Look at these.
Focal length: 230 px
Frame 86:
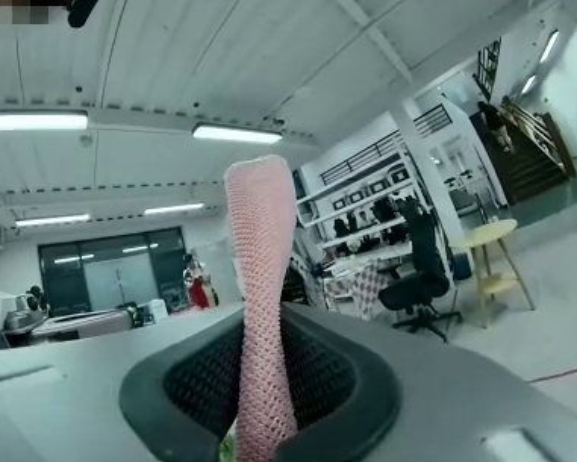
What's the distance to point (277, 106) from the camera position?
Somewhere near 2.57 m.
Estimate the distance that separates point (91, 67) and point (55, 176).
I get 1.98 m.
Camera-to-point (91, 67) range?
Approximately 1.12 m.
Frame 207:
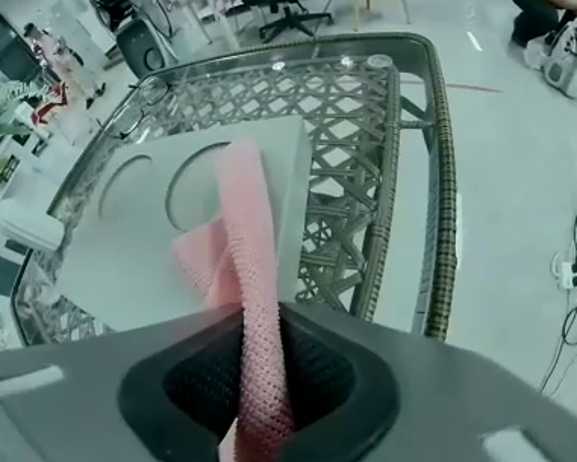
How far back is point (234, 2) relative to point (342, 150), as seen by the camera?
About 0.98 m.
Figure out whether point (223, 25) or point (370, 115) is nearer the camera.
It's point (370, 115).
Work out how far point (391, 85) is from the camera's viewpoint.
Depth: 0.22 m.
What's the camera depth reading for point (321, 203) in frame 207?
About 0.20 m.
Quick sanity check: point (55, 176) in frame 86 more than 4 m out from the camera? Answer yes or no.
No
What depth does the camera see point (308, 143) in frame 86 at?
3.70 m, roughly.
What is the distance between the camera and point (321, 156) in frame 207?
Estimated at 0.22 m.
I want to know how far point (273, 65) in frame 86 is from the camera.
1.91 m, roughly.
